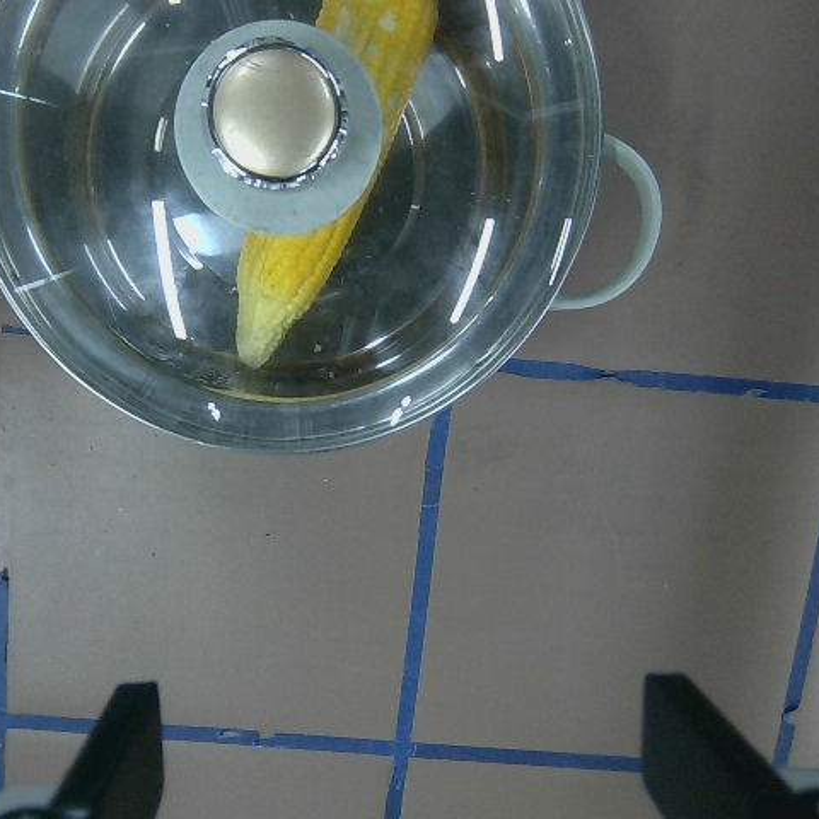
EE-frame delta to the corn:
1.4 inches left, 3.7 inches up, 7.9 inches forward
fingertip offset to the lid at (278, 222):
1.3 inches left, 4.3 inches up, 4.8 inches forward
